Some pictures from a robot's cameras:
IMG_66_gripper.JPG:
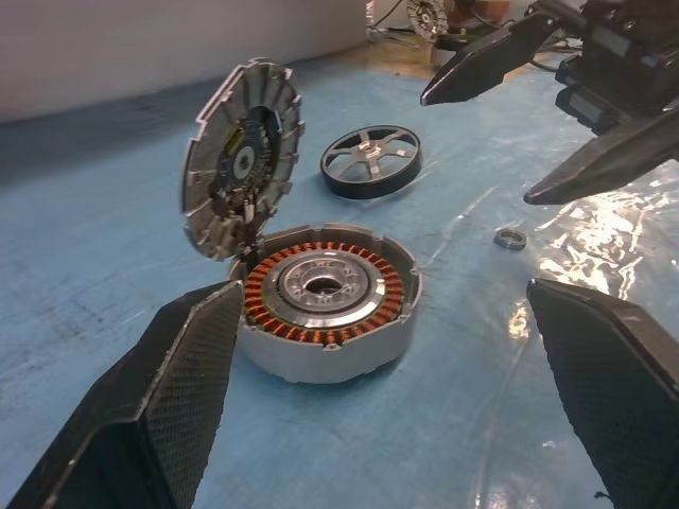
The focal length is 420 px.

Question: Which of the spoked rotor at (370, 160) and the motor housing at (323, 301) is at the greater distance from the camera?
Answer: The spoked rotor.

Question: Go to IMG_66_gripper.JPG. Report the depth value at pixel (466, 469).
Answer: 0.154 m.

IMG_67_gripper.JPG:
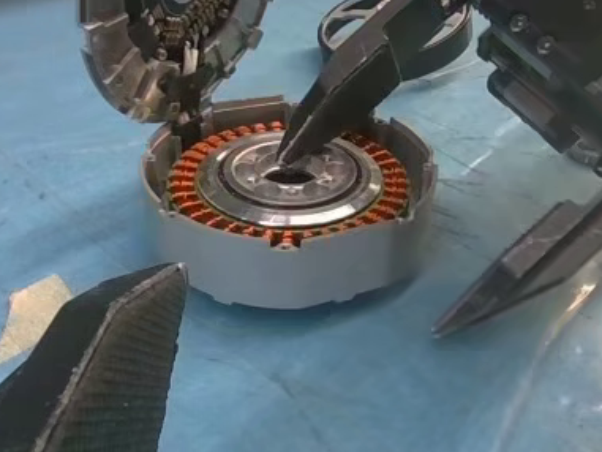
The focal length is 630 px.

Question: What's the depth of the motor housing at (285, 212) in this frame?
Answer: 0.180 m.

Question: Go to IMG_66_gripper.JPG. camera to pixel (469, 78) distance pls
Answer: 0.198 m.

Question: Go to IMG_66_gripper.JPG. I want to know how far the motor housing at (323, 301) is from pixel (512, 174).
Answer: 0.247 m.

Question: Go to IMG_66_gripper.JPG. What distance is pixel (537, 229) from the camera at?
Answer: 0.287 m.

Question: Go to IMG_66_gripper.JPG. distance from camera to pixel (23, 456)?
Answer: 0.162 m.

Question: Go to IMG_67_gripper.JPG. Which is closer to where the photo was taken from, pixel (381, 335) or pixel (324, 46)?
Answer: Pixel (381, 335).

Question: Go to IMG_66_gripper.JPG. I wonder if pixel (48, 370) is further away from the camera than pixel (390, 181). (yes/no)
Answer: No.

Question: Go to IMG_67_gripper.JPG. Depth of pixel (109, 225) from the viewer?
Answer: 0.229 m.

